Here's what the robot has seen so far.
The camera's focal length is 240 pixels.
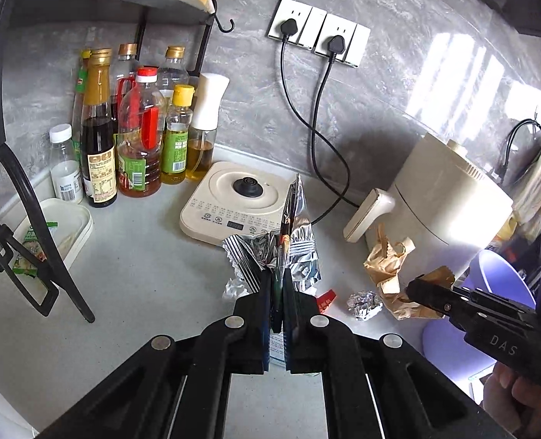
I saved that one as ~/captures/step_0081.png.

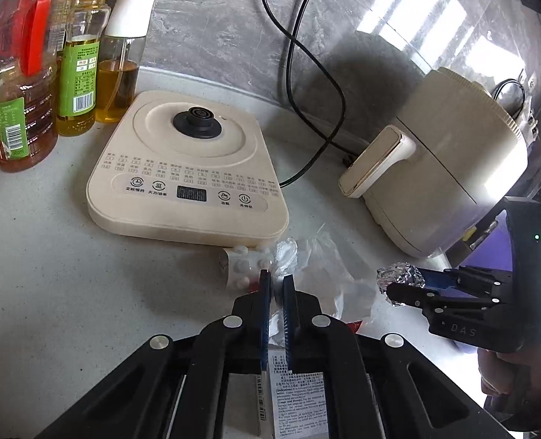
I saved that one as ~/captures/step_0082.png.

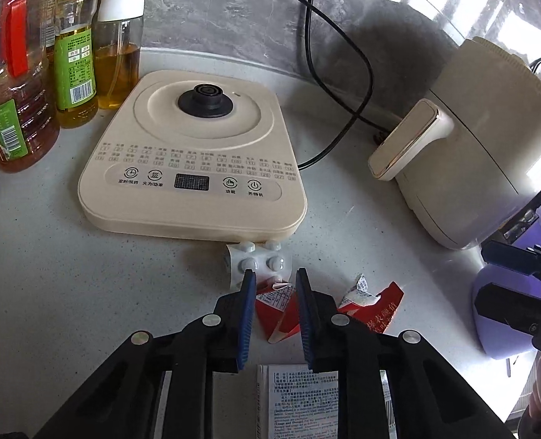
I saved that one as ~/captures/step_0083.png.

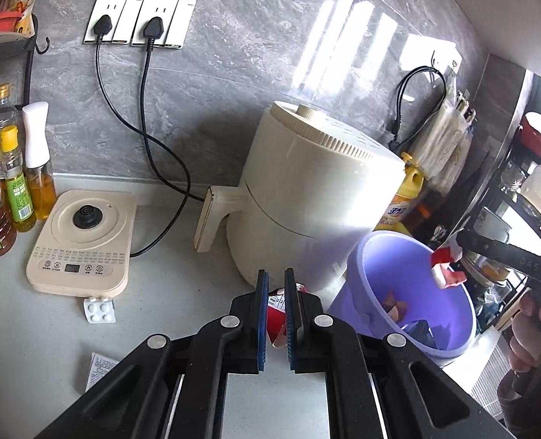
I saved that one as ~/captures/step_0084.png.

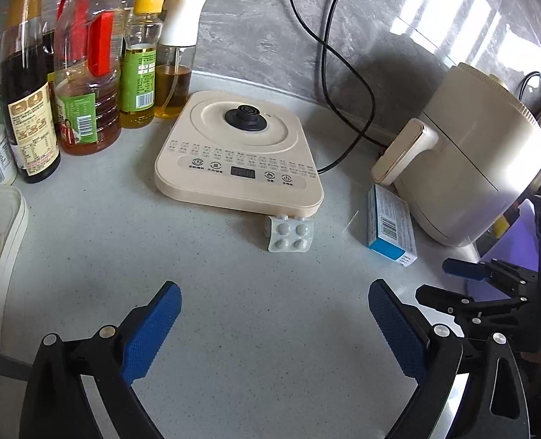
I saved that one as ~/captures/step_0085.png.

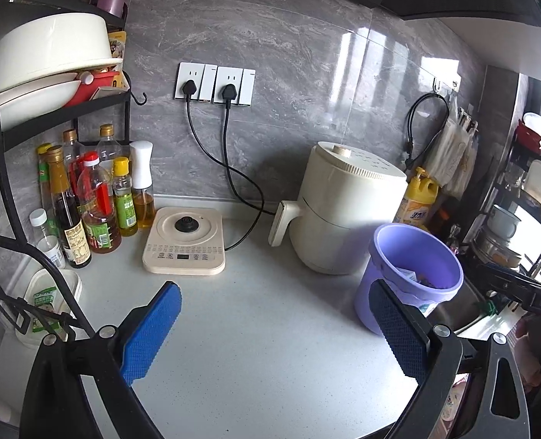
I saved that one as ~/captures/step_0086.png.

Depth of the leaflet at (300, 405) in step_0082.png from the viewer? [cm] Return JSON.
{"result_cm": 11.1}
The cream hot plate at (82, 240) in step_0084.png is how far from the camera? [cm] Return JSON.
{"result_cm": 27.8}
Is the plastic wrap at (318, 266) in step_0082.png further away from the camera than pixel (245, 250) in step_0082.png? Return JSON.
{"result": false}
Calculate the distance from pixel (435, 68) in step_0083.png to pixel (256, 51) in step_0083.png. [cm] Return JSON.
{"result_cm": 29.6}
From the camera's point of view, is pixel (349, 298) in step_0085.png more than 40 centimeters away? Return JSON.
{"result": false}
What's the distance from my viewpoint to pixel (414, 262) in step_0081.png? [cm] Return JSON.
{"result_cm": 33.3}
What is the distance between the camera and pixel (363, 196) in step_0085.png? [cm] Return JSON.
{"result_cm": 31.8}
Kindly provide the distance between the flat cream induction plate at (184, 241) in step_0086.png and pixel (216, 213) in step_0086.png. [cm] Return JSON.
{"result_cm": 13.9}
